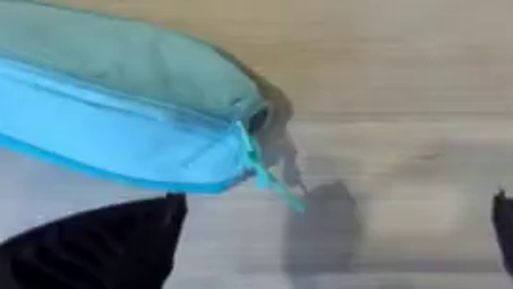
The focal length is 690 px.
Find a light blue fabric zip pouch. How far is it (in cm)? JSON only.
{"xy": [80, 85], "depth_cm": 32.5}
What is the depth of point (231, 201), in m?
0.41
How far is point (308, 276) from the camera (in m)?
0.41
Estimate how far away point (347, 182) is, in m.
0.41
